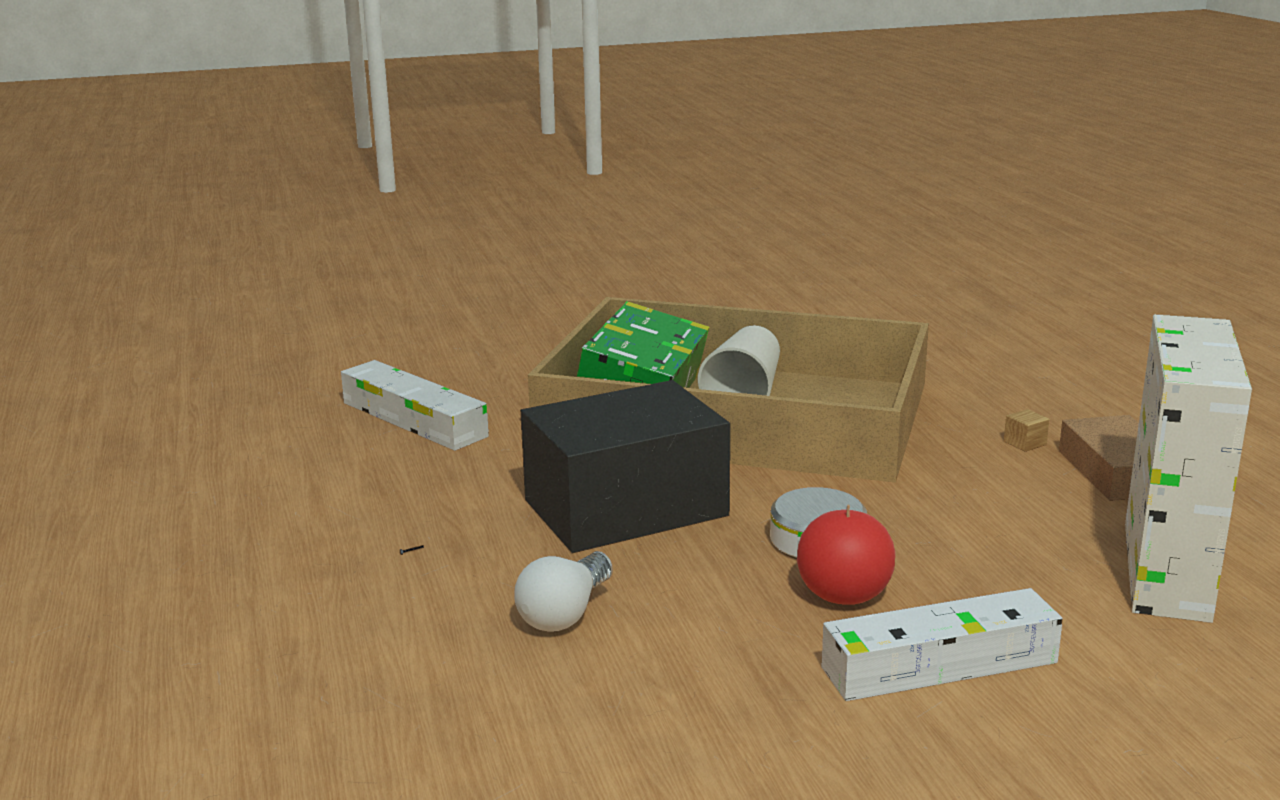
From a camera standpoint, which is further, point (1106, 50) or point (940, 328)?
point (1106, 50)

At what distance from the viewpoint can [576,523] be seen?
3.994 ft

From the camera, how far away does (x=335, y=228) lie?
2.230 meters

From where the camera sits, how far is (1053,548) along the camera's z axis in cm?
122.2

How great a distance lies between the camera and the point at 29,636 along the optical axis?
43.94 inches

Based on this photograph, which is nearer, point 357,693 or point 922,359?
point 357,693

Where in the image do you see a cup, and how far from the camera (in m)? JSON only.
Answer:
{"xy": [742, 365], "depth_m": 1.579}

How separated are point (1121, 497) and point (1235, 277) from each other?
767mm

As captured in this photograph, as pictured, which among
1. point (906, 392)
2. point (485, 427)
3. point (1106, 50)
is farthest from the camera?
point (1106, 50)

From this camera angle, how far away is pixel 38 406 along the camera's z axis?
1.561 metres

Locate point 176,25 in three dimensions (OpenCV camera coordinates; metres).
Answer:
(-1.224, -0.989, 3.652)

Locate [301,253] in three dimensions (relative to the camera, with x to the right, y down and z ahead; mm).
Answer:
(-515, -223, 2103)

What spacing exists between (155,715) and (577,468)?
15.46 inches

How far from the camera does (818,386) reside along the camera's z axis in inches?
61.82

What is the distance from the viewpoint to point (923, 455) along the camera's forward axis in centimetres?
140.4

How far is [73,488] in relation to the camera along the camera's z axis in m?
1.365

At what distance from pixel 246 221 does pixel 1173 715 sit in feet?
5.670

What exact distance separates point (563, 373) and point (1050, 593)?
585mm
